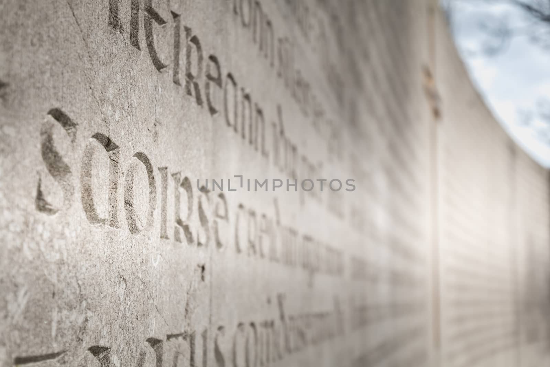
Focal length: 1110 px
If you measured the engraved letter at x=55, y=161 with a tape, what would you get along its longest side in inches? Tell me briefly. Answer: 3.3 inches, roughly.
